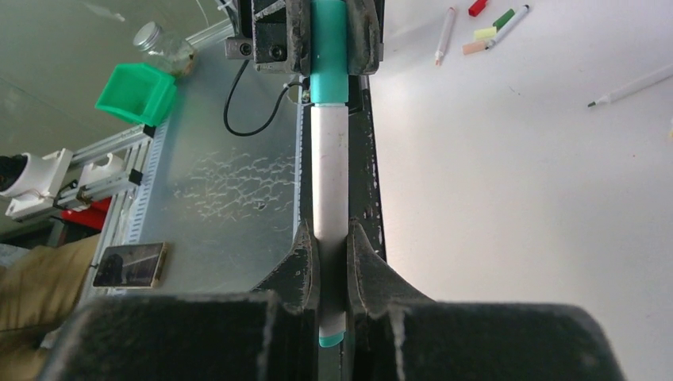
The distance from the camera to the point at 577,255 is 337mm.
The distance from the camera to the point at 488,239 is 379mm.
The distance from the camera to the point at 336,128 is 113mm.
